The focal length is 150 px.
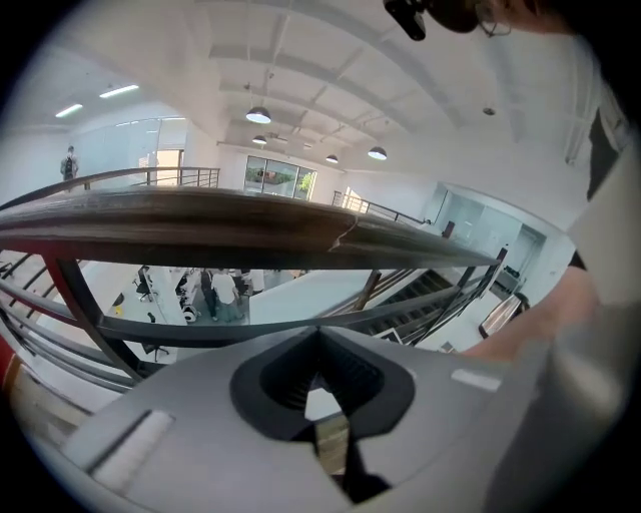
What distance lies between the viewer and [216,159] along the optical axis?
5.083m

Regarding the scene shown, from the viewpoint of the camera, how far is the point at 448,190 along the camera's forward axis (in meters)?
3.721

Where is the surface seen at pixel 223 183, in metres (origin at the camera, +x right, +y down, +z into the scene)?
(-4.194, -3.357, 5.831)

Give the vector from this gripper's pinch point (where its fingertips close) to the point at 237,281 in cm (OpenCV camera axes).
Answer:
(-209.2, 54.9, 361.2)

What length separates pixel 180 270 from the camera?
2969 millimetres

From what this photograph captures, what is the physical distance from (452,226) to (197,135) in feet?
22.850

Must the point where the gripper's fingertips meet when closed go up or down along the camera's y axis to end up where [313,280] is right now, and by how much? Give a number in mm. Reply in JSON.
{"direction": "down", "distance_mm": 267}

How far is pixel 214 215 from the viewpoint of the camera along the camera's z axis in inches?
4.77

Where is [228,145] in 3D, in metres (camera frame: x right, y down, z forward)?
(-3.650, -4.668, 4.932)

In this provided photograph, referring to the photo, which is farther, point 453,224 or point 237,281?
point 237,281

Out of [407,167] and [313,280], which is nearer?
[313,280]

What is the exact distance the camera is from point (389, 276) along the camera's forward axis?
2.903 m

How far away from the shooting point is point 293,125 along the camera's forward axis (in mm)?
4706

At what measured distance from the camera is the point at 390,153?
4.088 m

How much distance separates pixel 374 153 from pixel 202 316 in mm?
5985

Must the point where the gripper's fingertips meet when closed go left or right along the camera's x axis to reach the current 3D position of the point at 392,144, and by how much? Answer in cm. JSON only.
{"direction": "right", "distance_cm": 241.1}

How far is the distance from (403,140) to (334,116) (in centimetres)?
222.7

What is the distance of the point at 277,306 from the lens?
85.52 inches

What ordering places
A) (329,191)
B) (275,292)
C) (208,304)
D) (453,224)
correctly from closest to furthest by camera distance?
(275,292), (453,224), (208,304), (329,191)

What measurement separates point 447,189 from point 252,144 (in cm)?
747.5

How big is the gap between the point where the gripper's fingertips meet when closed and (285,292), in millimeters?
2096

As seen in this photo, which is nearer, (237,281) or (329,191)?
(237,281)

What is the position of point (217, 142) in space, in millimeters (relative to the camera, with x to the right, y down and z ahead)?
(-4012, -4683, 4626)

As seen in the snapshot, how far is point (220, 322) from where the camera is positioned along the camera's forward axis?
10.899ft

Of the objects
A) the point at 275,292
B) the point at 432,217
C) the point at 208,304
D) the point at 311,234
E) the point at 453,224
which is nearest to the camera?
the point at 311,234

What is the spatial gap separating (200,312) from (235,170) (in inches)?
232.78

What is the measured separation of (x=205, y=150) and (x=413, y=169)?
257.51 inches
